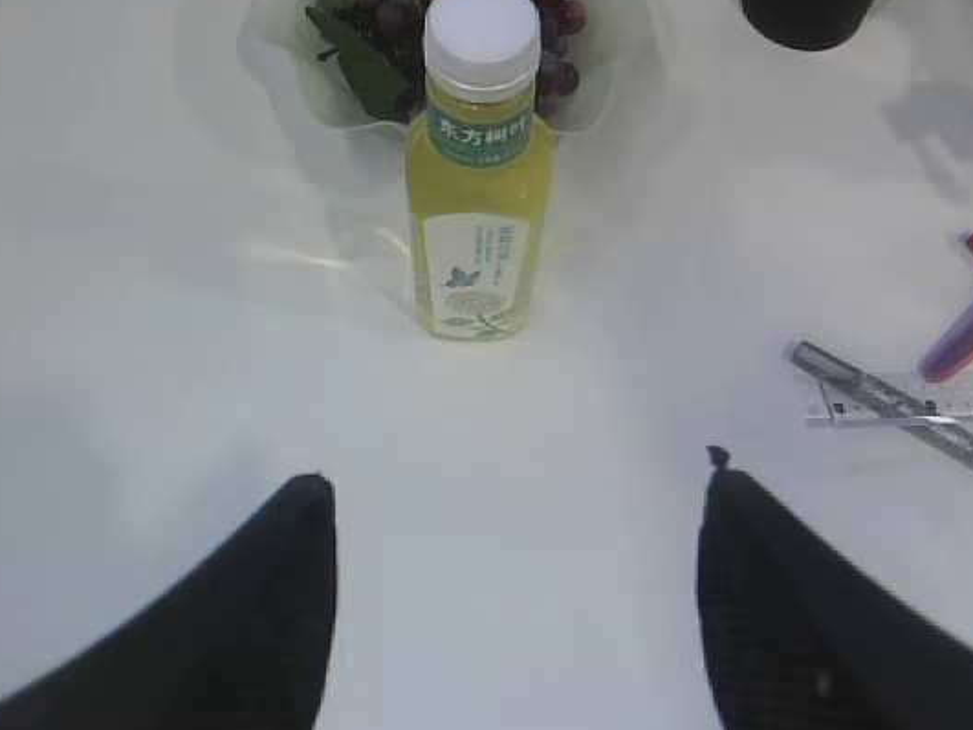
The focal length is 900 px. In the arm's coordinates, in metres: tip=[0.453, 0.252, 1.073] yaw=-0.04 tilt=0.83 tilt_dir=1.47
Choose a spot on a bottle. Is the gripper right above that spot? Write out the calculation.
Bottle: pixel (477, 145)
Going straight down, the gripper lands at: (456, 686)
Gap right in the picture ≈ -0.002 m
Gap up in the picture ≈ 0.174 m
Picture right, in the arm's axes = (cos(yaw), sin(yaw)) = (cos(-0.04), sin(-0.04)) = (0.999, -0.040)
Picture up, in the arm's axes = (-sin(yaw), cos(yaw)) = (0.040, 0.999)
Move = gap right × picture right + gap up × picture up = -0.002 × (0.999, -0.040) + 0.174 × (0.040, 0.999) = (0.005, 0.174) m
Goal = tip + move = (0.453, 0.252) + (0.005, 0.174) = (0.458, 0.426) m
Distance to move = √(0.005² + 0.174²) = 0.174 m
Lined up (within 0.02 m)? 0.174 ≥ 0.02, so no
